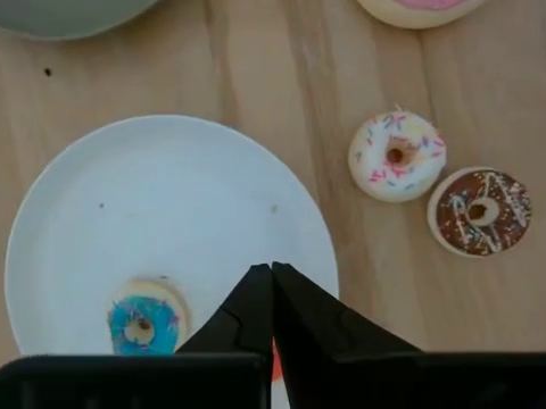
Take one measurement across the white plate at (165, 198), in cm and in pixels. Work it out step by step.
True size ≈ 18.4 cm
Edges: (6, 264), (305, 189)
Apparent size = √((305 − 6)² + (264 − 189)²) = 308 px
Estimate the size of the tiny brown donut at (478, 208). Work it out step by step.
True size ≈ 4.8 cm
Edges: (480, 167), (480, 256)
Apparent size = 256 − 167 = 89 px
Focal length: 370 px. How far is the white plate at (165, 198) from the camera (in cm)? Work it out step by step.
Depth = focal length × true size ÷ apparent size = 370 × 18.4 ÷ 308 = 22.1 cm
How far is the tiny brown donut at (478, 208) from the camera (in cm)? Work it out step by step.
Depth = focal length × true size ÷ apparent size = 370 × 4.8 ÷ 89 = 20.0 cm
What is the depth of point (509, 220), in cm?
19.4
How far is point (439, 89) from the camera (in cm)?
20.8
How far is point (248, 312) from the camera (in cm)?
7.2
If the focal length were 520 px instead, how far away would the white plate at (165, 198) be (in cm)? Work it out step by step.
Depth = focal length × true size ÷ apparent size = 520 × 18.4 ÷ 308 = 31.1 cm
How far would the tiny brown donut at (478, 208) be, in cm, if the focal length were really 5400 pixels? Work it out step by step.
Depth = focal length × true size ÷ apparent size = 5400 × 4.8 ÷ 89 = 291.2 cm
